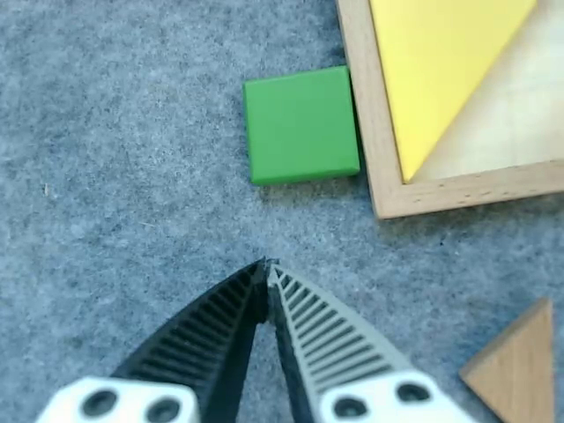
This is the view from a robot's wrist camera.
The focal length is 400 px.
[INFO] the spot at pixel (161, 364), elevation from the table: 47 millimetres.
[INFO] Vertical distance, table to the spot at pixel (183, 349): 43 millimetres.
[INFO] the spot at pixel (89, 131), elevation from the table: 0 millimetres.
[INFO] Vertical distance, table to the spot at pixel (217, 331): 36 millimetres.
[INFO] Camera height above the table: 130 millimetres.
